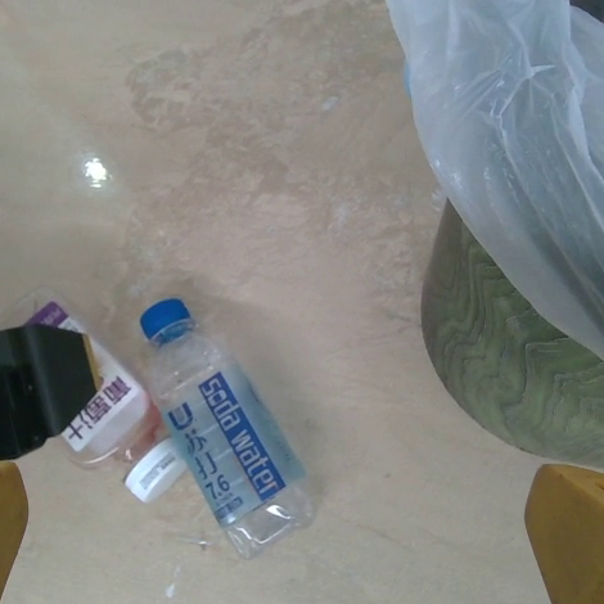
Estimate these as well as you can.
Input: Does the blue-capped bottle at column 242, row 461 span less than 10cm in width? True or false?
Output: True.
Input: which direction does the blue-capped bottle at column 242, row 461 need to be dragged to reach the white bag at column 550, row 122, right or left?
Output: Right.
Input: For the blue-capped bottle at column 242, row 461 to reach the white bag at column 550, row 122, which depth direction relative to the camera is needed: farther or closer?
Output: Closer.
